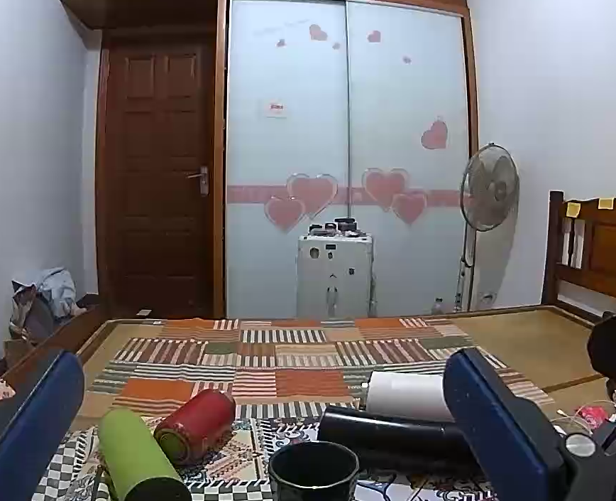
<question>Find the distance between the spot at pixel [524, 310] and the camera.</question>
<answer>178.3 cm.</answer>
<question>Taking 92 cm as the threshold, is the black bottle at [396, 441] beyond it from the camera? Answer yes or no.</question>
<answer>No.</answer>
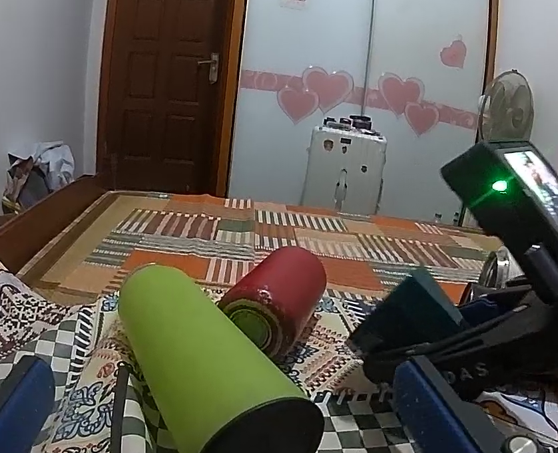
<question>Find the distance between the red bottle at [278, 302] and the camera.</question>
<answer>26.4 cm.</answer>
<question>Taking 400 cm as the threshold, is the spot at pixel [471, 137] beyond it from the camera? Answer yes or no.</question>
<answer>No.</answer>
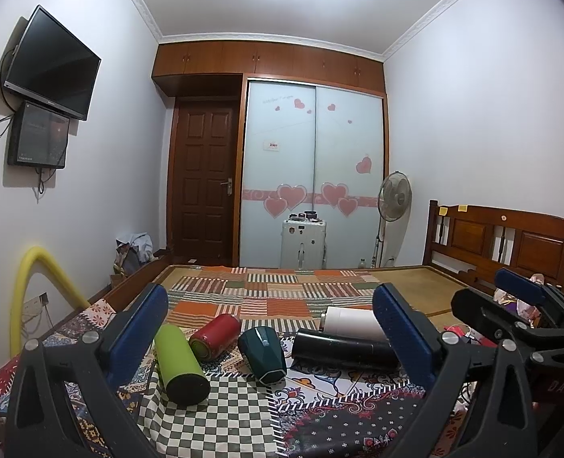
<question>Find the distance between the dark teal faceted cup at [263, 355] and the camera.</question>
<answer>35.0 cm.</answer>
<question>Taking 100 cm as the threshold, is the spot at pixel [195, 190] beyond it from the camera? Answer yes or no.</question>
<answer>Yes.</answer>
